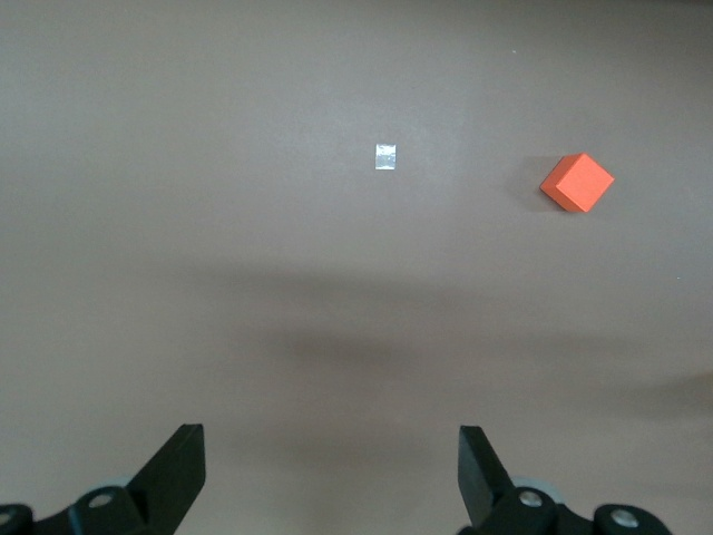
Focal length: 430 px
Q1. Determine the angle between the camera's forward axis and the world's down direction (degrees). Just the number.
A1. 9

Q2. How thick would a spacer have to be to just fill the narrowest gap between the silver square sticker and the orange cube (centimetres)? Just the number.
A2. 17.5

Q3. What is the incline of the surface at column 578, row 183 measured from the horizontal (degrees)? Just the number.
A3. 2

